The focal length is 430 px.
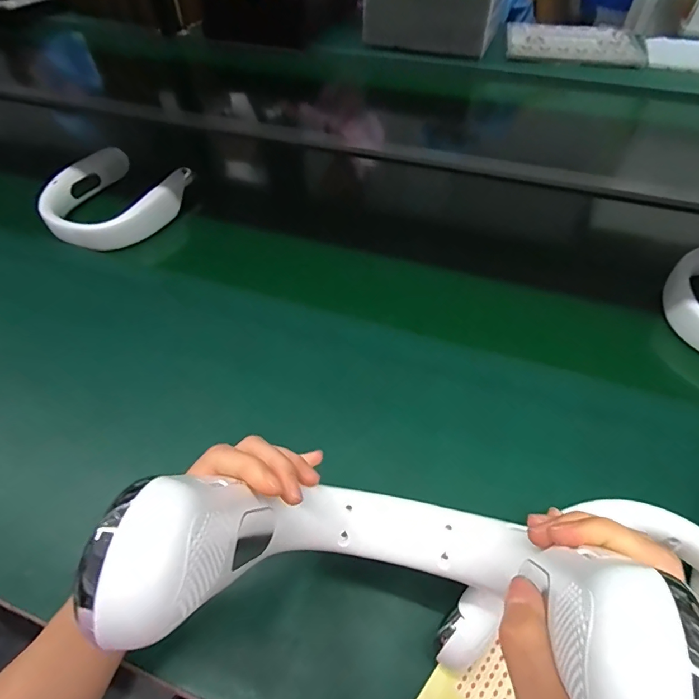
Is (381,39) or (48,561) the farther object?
(381,39)

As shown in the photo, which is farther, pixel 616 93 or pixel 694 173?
pixel 694 173

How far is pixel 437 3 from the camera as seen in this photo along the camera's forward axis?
1.05m

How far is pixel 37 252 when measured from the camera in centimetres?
64.2

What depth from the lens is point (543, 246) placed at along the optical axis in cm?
171.5

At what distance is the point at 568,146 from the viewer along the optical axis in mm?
1356

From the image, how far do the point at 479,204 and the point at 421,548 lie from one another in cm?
160.9

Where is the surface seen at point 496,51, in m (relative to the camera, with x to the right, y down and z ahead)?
(0.392, -0.792, 1.153)

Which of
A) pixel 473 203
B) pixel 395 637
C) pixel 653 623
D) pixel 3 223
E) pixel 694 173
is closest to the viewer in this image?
pixel 653 623

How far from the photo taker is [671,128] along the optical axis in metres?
1.24

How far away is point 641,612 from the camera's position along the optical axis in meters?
0.11

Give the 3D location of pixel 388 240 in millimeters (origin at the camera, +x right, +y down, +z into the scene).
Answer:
(169, -473, 1884)

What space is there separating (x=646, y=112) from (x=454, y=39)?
587mm

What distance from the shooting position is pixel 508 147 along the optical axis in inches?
53.95

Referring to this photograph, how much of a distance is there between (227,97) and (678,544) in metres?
1.67

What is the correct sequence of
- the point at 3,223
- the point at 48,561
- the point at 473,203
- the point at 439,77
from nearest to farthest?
the point at 48,561 < the point at 3,223 < the point at 439,77 < the point at 473,203

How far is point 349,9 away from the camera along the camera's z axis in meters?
1.41

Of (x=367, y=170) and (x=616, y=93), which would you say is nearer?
(x=616, y=93)

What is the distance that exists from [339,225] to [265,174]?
1.219ft

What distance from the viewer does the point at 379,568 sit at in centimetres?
35.6

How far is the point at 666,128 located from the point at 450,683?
5.016 ft

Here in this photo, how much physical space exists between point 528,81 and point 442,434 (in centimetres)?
113.3

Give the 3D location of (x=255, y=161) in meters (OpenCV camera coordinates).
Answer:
(-0.379, -0.757, 1.743)
